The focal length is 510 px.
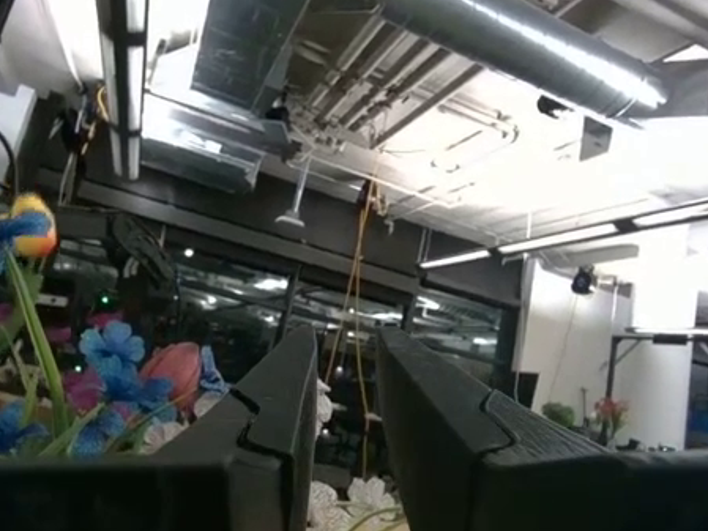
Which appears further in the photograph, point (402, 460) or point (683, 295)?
point (683, 295)

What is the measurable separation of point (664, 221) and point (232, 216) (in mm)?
3447

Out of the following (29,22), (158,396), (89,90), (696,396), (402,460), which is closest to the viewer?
(402,460)

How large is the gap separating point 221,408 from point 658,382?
18.054 ft

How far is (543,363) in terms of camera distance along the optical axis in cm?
515.3

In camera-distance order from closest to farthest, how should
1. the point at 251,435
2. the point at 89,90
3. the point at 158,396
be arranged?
the point at 251,435, the point at 158,396, the point at 89,90

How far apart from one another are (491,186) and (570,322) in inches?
75.51

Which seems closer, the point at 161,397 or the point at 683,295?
the point at 161,397

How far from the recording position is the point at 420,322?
17.107 ft

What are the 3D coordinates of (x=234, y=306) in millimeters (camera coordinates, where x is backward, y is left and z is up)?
(-4754, 1130, -381)

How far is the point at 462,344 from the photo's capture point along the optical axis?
529.0 cm

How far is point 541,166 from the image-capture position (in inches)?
149.26

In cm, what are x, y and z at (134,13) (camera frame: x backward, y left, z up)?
(-221.1, 98.3, 113.3)

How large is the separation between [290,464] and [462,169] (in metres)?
4.199

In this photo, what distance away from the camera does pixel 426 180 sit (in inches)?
171.53

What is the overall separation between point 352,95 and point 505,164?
49.70 inches

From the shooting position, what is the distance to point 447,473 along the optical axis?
0.070 metres

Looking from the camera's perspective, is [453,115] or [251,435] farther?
[453,115]

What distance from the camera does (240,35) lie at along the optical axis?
2.382 m

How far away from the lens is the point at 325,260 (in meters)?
5.052

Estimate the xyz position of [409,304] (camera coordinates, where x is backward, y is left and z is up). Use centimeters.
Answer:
(-520.8, -53.7, -39.0)

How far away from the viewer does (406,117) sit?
3.580 meters

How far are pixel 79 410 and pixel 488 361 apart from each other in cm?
536.8
